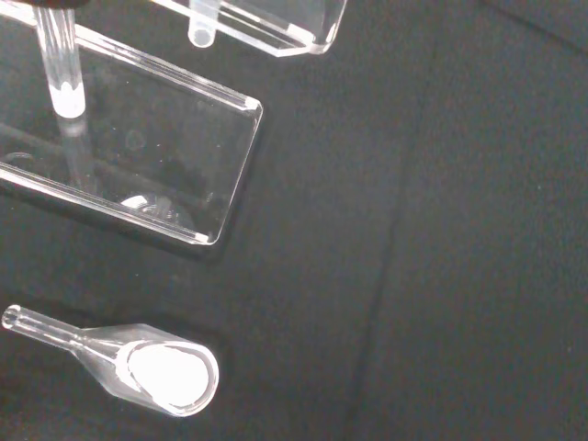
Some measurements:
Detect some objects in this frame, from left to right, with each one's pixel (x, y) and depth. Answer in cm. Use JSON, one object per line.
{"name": "clear test tube", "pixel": [55, 28], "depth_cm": 23.2}
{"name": "clear glass flask", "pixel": [143, 365], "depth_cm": 27.0}
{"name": "clear plastic tray", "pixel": [162, 147], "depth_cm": 32.2}
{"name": "clear plastic tray", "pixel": [277, 28], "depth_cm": 14.7}

